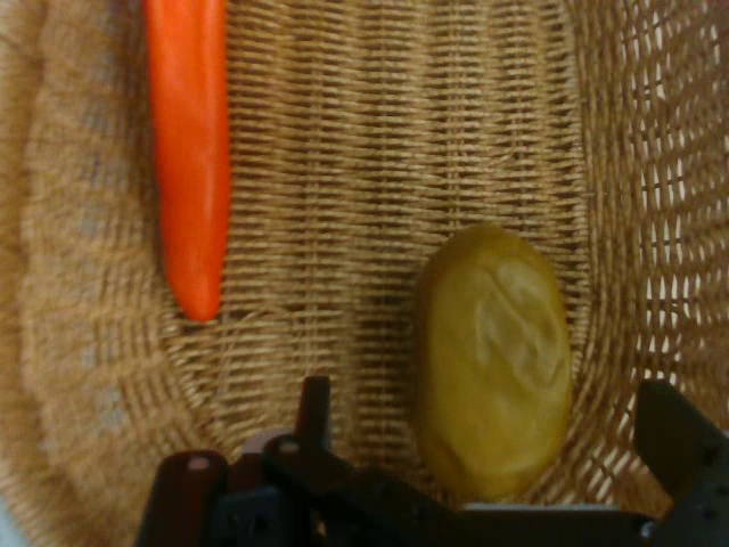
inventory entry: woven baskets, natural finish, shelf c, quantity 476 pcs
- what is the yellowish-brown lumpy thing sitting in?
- a woven basket
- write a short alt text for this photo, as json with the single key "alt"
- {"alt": "an orange carrot-like item and a yellowish-brown lump inside a woven basket, with a dark gripper in the foreground"}
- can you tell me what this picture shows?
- a wicker basket seen from above with a long orange carrot-like item and a wrinkled yellowish-brown potato-like item in it, plus dark gripper parts along the bottom edge.
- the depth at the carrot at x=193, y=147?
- 24.3 centimetres.
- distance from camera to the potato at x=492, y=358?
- 22.4 centimetres.
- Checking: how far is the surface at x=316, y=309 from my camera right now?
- That's 26.3 centimetres.
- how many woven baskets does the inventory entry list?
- 476 pcs
